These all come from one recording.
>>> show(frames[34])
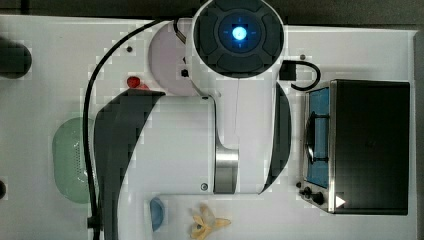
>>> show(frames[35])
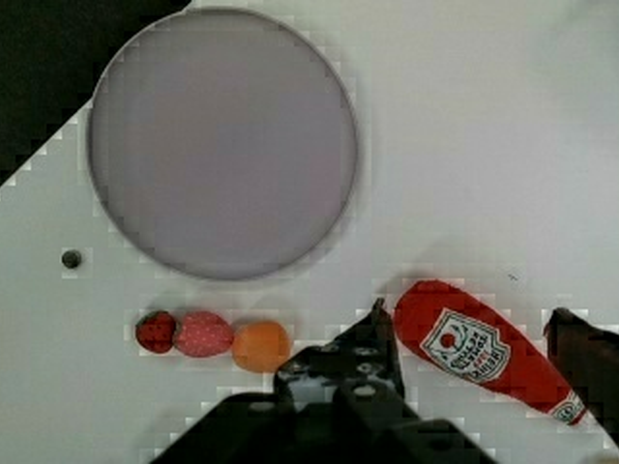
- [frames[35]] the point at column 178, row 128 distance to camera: 53.7 centimeters
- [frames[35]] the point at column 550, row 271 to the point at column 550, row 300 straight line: 2.8 centimeters
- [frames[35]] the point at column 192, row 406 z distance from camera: 57.7 centimeters
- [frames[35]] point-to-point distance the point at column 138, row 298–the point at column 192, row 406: 11.4 centimeters
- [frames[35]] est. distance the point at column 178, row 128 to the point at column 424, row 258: 25.6 centimeters
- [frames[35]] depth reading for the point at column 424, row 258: 56.9 centimeters
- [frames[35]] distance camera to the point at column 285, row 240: 55.6 centimeters
